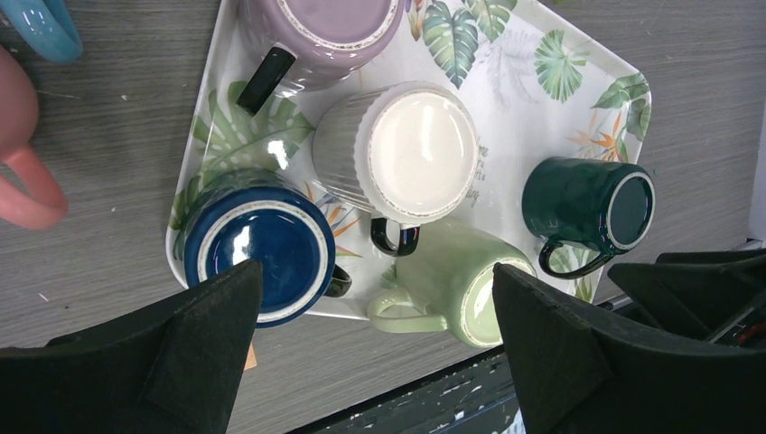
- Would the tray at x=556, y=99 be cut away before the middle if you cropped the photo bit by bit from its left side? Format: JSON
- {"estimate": "no"}
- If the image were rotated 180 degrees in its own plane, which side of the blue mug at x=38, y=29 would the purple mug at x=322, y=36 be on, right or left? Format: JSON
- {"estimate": "left"}
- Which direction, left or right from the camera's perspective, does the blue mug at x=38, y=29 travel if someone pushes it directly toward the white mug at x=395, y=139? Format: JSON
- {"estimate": "right"}
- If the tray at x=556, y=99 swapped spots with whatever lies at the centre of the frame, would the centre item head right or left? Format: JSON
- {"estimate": "right"}
